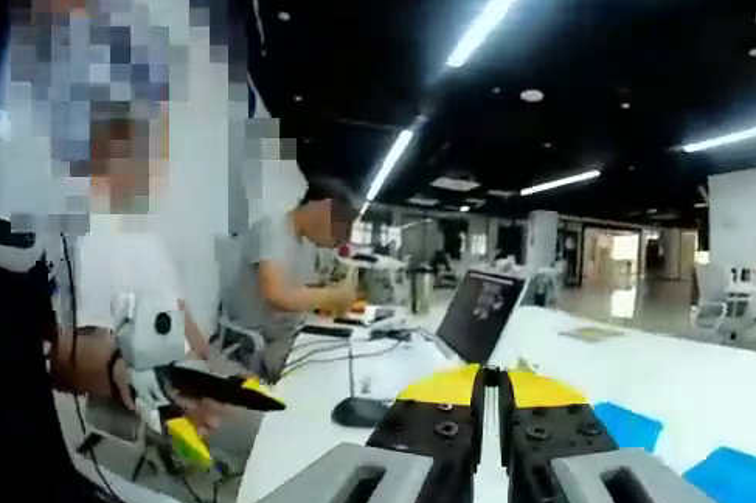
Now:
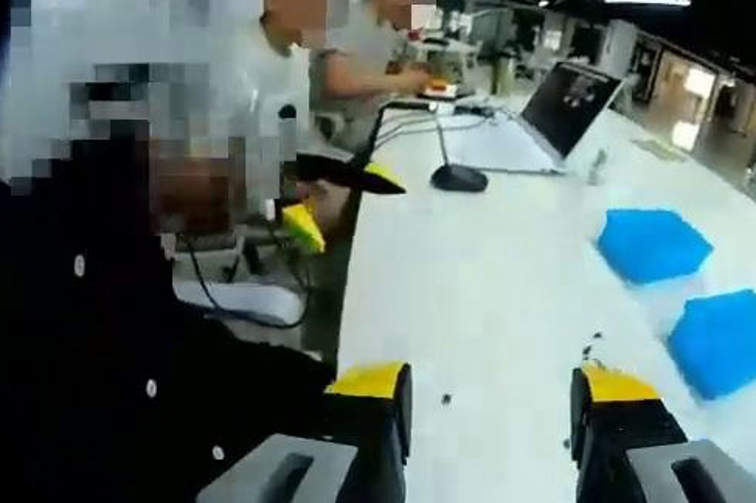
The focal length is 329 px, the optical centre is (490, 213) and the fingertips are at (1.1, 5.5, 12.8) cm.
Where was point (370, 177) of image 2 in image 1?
[249, 394]
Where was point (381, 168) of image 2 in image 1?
[266, 388]
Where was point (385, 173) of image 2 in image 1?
[262, 388]
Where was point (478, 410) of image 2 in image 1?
out of view
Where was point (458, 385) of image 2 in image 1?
out of view
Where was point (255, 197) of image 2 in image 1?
[140, 405]
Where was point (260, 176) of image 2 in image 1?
[136, 381]
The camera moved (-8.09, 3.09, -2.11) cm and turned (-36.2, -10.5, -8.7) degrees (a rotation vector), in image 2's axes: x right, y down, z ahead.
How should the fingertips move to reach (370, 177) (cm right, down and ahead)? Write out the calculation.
Match in image 1: (249, 394)
Lens distortion: too large to triangulate
Estimated depth ≈ 31.1 cm
Right of the camera ≈ -12.0 cm
Down from the camera ≈ -3.6 cm
Offset = (right, down, depth) − fingertips = (-12.0, -3.6, 31.1) − (1.1, 5.5, 12.8) = (-13.1, -9.1, 18.3) cm
Would the fingertips close on that exact spot? no
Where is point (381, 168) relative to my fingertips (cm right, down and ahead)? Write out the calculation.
Match in image 1: (266, 388)
Lens distortion: too large to triangulate
Estimated depth ≈ 32.0 cm
Right of the camera ≈ -11.2 cm
Down from the camera ≈ -4.6 cm
Offset = (right, down, depth) − fingertips = (-11.2, -4.6, 32.0) − (1.1, 5.5, 12.8) = (-12.3, -10.1, 19.2) cm
Would the fingertips close on that exact spot? no
